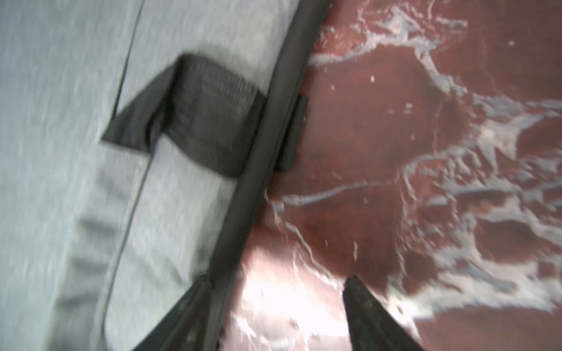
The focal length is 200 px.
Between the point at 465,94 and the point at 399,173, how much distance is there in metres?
0.044

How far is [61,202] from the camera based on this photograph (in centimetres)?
10.2

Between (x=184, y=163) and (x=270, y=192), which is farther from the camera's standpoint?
(x=270, y=192)

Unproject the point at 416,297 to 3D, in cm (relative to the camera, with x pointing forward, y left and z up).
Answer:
(10.1, -7.2, -5.9)

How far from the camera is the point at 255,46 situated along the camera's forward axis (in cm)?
9.1

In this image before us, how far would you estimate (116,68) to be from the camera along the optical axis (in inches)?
3.74

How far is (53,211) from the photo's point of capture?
0.104 metres

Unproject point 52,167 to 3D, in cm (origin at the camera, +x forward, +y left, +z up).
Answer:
(10.3, 11.7, 0.3)

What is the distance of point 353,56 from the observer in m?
0.102

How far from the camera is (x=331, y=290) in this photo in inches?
4.35

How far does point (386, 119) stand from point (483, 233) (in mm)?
67

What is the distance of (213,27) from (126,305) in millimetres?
131

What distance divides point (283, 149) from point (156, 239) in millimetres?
74

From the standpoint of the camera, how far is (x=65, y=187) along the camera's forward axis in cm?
10.1

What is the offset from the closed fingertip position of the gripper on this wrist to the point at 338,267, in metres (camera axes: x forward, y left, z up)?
(0.014, -0.034, 0.002)

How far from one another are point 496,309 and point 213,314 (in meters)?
0.139

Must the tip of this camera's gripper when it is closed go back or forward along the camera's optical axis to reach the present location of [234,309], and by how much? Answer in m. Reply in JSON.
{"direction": "forward", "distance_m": 0.030}

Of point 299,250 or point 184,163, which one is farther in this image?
point 299,250

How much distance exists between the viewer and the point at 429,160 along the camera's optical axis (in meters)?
0.097

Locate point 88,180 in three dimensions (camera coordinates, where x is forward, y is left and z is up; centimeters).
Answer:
(9.7, 9.3, -0.3)

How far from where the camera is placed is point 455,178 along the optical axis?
0.310 ft

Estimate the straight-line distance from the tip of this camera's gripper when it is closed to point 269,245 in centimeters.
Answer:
2.5

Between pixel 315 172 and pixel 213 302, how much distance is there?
83 mm

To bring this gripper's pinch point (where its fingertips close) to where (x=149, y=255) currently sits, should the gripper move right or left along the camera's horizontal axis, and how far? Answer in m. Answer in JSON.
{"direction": "left", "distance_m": 0.062}
